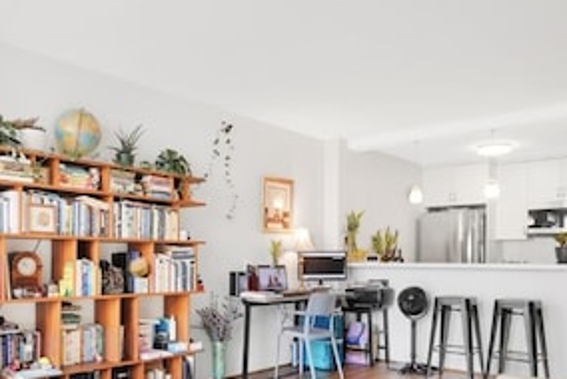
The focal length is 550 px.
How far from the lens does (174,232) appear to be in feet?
13.7

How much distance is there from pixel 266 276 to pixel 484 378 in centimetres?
226

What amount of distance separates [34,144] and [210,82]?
1463 millimetres

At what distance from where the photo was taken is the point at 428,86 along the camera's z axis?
4620mm

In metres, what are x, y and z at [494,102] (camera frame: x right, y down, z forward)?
(1.81, -0.71, 5.08)

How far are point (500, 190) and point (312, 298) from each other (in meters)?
3.90

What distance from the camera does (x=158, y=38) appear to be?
3.56m

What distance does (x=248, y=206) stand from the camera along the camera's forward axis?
5.32 meters

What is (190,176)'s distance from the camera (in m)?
4.37

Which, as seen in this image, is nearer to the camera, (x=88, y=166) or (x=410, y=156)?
(x=88, y=166)

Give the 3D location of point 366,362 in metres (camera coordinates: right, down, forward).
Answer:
(0.87, 1.85, 5.73)

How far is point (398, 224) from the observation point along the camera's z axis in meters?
7.47

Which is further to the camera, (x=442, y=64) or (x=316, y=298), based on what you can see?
(x=316, y=298)

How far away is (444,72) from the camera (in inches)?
169

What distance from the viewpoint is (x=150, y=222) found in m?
4.04

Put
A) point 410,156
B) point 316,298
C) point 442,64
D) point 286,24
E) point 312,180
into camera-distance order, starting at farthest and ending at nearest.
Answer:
point 410,156, point 312,180, point 316,298, point 442,64, point 286,24

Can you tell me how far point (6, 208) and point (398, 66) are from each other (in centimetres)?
278

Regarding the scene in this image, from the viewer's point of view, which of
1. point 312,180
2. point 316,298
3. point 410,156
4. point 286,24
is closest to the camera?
point 286,24

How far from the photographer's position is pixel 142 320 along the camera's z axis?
4.10m

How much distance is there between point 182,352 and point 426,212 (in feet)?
16.1

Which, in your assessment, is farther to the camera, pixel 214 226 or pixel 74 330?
pixel 214 226

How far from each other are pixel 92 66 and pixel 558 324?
177 inches

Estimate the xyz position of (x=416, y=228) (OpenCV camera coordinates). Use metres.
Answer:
(1.85, 0.59, 7.92)
